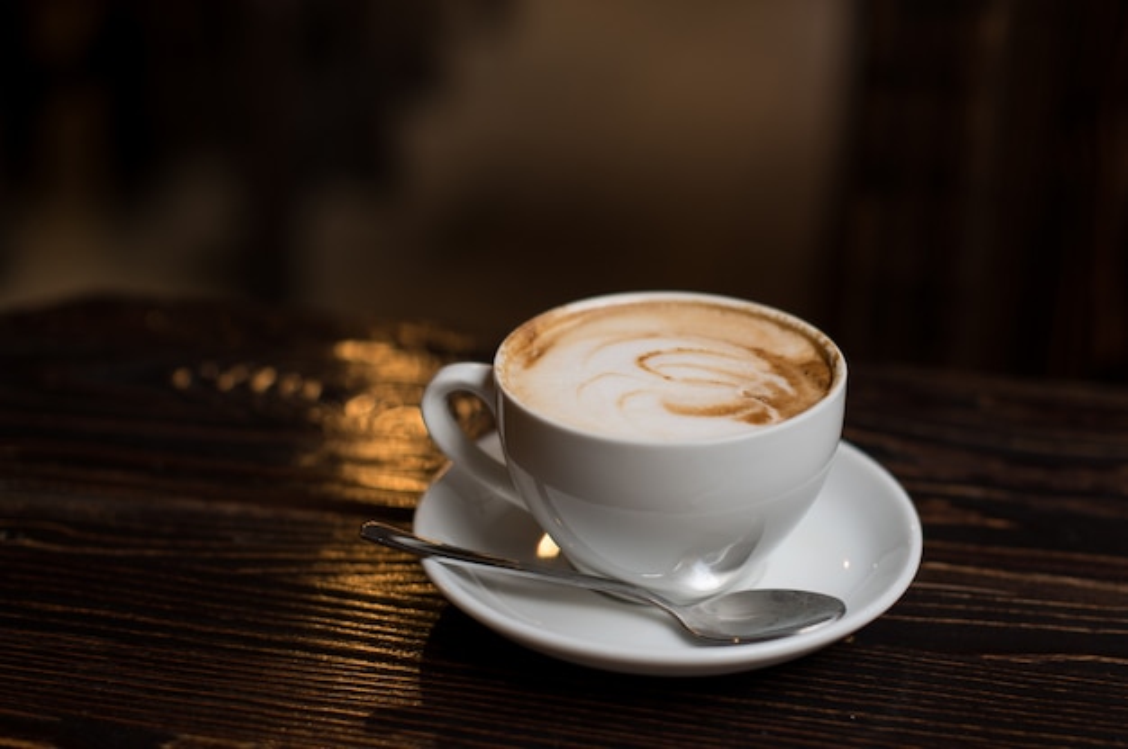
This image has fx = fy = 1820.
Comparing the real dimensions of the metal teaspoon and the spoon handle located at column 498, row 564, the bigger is the metal teaspoon.
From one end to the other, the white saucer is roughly 14.0 centimetres.
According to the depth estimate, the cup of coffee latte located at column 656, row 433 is 50.5 centimetres from the camera.
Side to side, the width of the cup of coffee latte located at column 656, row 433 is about 8.4 centimetres.
